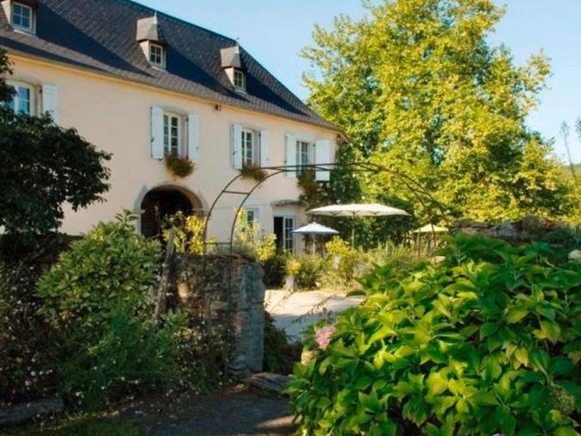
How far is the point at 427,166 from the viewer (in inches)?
825

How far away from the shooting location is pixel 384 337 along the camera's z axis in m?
3.06

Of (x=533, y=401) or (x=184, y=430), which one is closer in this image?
(x=533, y=401)

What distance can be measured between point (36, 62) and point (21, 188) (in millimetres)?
7405

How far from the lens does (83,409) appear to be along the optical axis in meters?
4.50

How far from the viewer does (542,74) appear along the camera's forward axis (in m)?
20.9

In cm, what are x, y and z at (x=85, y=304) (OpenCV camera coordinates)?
(-174, 74, 509)

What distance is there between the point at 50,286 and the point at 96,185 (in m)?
1.75

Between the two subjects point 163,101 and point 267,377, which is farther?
point 163,101

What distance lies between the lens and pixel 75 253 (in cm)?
539

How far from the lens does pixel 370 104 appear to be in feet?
80.0

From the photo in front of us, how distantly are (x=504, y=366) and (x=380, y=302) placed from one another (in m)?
0.85

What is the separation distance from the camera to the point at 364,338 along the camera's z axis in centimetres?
312

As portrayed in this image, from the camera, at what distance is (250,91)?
18855 mm

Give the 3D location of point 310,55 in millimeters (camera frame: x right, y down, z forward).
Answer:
(870, -7086, 25391)

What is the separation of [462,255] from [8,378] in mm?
3485

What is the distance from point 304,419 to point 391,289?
0.92 metres

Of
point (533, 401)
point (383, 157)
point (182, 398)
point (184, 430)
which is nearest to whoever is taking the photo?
point (533, 401)

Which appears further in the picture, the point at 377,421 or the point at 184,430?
the point at 184,430

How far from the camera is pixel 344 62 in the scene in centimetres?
2481

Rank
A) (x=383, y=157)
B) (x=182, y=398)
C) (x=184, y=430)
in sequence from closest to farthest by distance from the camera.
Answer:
(x=184, y=430)
(x=182, y=398)
(x=383, y=157)

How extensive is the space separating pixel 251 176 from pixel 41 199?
36.7 feet

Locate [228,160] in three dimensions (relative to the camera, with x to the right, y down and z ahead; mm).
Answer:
(-1758, -1649, 16895)
